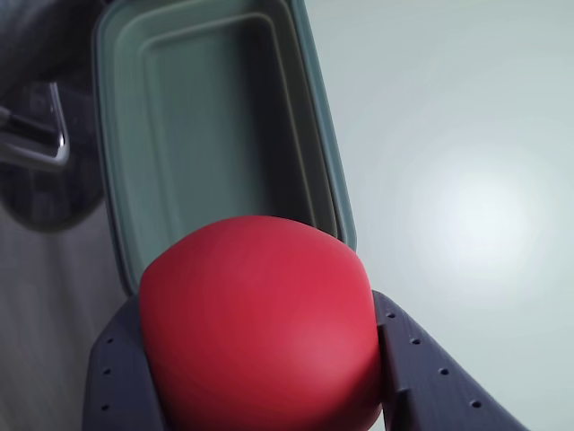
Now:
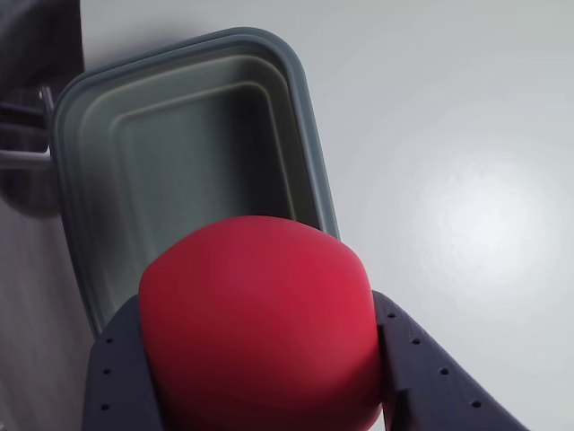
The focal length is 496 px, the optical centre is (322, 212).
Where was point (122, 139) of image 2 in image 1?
[148, 63]
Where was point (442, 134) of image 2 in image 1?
[420, 66]
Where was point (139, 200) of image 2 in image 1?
[158, 114]
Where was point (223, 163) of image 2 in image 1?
[233, 84]
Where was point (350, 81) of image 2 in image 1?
[340, 25]
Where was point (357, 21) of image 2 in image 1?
out of view
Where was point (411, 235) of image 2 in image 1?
[396, 148]
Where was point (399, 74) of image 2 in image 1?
[381, 21]
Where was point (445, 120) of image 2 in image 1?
[421, 55]
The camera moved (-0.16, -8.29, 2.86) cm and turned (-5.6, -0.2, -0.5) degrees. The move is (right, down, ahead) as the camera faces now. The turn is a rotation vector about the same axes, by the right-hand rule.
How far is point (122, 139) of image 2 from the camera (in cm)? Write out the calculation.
In image 1: (148, 63)
Lens distortion: too large to triangulate
Estimated depth ≈ 24.1 cm
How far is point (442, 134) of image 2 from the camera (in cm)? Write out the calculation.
In image 1: (420, 66)
Lens distortion: too large to triangulate
Estimated depth ≈ 27.2 cm
